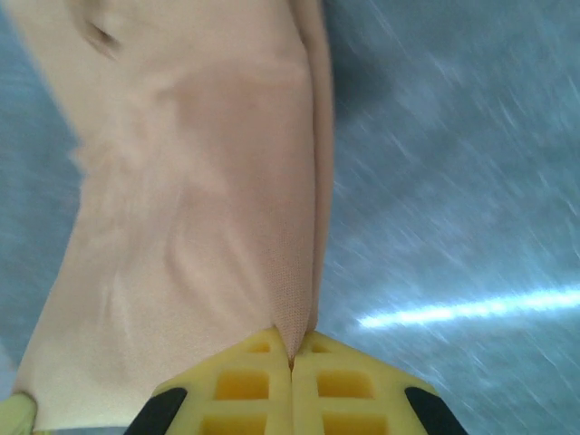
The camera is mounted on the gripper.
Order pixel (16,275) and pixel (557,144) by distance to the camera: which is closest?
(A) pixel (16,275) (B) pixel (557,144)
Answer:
B
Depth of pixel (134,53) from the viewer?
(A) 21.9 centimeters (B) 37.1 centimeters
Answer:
A
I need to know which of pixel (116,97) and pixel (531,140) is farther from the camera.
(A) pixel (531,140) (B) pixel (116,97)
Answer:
B
